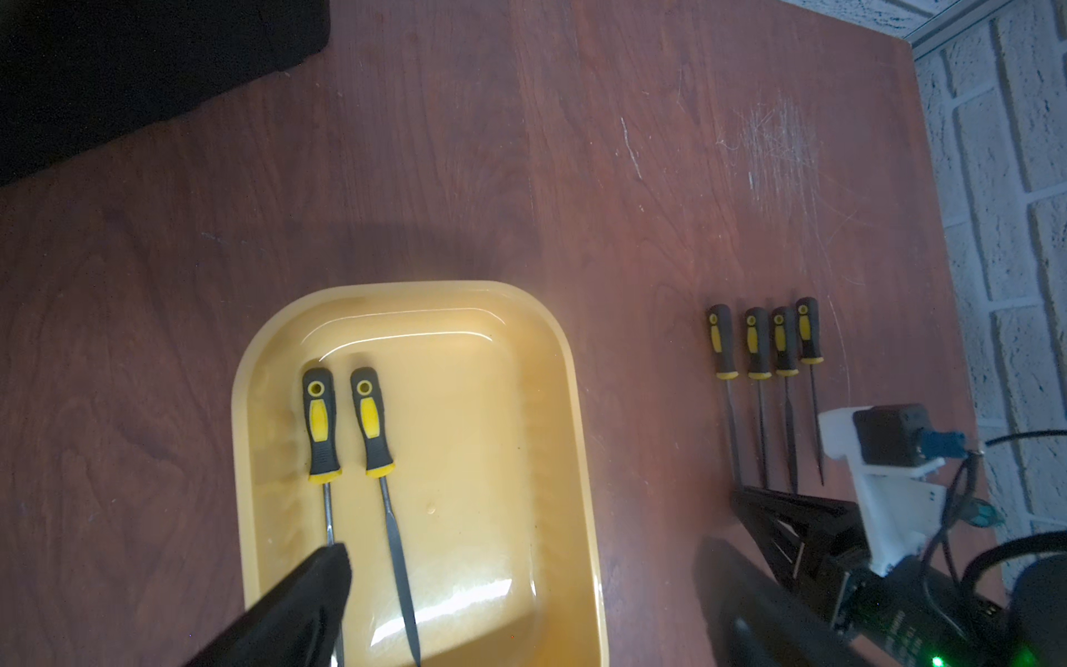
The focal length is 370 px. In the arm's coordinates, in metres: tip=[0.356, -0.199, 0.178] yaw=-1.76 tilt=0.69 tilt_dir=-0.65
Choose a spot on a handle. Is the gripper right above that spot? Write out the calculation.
Handle: at (364, 376)
Where the gripper would land: (438, 459)
Offset right in the picture ≈ -0.047 m
Offset up in the picture ≈ 0.050 m
Picture right, in the arm's axes = (cos(yaw), sin(yaw)) = (cos(-1.76), sin(-1.76)) = (-0.188, -0.982)
Picture up, in the arm's axes = (-sin(yaw), cos(yaw)) = (0.982, -0.188)
Move = offset right × picture right + offset up × picture up = -0.047 × (-0.188, -0.982) + 0.050 × (0.982, -0.188) = (0.058, 0.037) m
Goal = tip + move = (0.356, -0.199) + (0.058, 0.037) = (0.414, -0.162) m
Length of the move = √(0.058² + 0.037²) = 0.069 m
Lined up (within 0.02 m)? 0.069 ≥ 0.02, so no
